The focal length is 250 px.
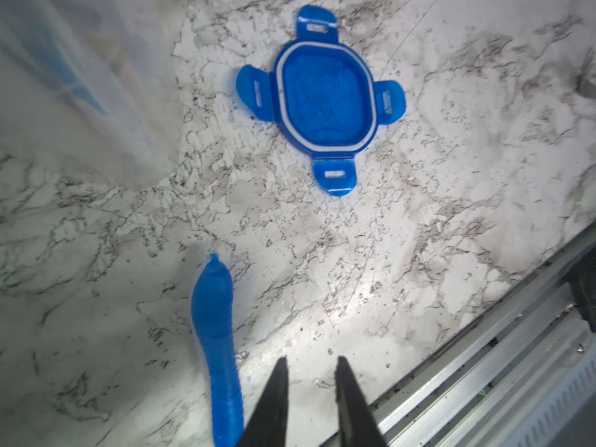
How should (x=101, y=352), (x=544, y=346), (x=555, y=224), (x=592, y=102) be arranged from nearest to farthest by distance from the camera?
1. (x=101, y=352)
2. (x=544, y=346)
3. (x=555, y=224)
4. (x=592, y=102)

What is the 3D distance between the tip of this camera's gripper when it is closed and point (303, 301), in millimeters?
75

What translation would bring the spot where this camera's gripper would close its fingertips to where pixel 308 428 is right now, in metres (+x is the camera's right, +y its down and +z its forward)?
(0.003, 0.076, 0.070)

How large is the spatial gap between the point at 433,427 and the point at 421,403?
0.072 feet

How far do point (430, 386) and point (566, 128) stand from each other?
0.997 feet

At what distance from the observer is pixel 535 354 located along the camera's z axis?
0.751ft

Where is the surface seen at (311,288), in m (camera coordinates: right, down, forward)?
(0.010, 0.042, 0.171)

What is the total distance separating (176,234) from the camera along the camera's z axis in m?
0.149

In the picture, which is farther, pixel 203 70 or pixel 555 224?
pixel 555 224

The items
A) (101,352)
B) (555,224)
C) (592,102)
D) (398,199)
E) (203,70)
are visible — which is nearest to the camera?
(101,352)

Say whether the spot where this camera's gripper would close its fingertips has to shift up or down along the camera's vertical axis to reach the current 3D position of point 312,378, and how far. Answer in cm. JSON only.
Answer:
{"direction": "down", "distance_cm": 4.6}

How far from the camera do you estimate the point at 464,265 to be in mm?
213

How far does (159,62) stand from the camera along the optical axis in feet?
0.499

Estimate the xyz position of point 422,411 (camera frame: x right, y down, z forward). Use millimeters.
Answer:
(99, 140, 193)

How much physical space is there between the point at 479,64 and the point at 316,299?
0.258 m

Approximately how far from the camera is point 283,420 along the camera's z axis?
7.7cm

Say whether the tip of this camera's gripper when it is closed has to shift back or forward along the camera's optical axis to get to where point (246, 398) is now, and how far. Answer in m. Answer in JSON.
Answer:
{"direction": "forward", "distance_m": 0.060}

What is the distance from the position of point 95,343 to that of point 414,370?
0.696 feet

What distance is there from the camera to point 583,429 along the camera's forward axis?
0.789 ft

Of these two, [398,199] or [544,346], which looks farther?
[544,346]

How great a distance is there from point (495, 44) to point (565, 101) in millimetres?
115

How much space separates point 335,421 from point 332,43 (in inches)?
8.15

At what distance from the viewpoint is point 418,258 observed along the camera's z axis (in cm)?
20.0

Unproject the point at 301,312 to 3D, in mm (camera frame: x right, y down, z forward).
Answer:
(3, 57, 168)

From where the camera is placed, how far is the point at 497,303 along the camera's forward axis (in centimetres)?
22.1

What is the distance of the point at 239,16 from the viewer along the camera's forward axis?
0.168 metres
